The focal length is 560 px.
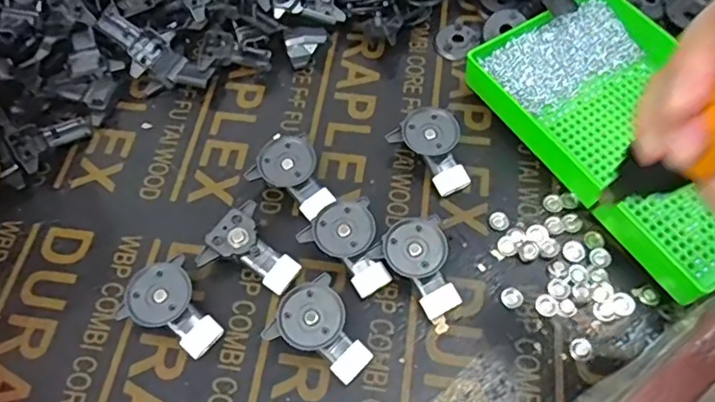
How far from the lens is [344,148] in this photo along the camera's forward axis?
0.47m

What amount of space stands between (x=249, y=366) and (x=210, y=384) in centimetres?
2.8

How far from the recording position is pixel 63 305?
0.41 m

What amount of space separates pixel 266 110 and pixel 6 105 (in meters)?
0.22

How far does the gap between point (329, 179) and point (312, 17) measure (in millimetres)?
158

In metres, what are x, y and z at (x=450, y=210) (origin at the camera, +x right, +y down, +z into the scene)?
(0.072, 0.007, 0.434)

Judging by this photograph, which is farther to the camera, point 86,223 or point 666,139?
point 86,223

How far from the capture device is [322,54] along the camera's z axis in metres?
0.52

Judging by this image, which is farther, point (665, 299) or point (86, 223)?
point (86, 223)

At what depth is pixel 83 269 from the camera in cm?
42.0

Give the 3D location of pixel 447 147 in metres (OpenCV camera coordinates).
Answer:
(0.069, -0.041, 0.432)

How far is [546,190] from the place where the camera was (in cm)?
43.9

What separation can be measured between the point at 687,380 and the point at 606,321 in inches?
2.26

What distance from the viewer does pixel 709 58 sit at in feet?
0.69

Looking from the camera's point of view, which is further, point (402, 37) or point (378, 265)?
point (402, 37)

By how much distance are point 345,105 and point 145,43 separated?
0.19 meters

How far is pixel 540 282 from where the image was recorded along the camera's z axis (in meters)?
0.40

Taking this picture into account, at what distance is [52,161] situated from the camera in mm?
464

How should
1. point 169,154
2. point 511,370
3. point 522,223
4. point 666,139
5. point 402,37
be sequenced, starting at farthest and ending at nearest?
point 402,37 > point 169,154 > point 522,223 > point 511,370 > point 666,139

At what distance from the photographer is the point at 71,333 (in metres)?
0.40

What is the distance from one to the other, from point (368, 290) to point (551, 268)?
133mm

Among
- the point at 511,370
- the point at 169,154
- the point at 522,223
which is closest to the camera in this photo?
the point at 511,370

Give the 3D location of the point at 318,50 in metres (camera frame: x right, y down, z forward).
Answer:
(-0.035, -0.137, 0.515)
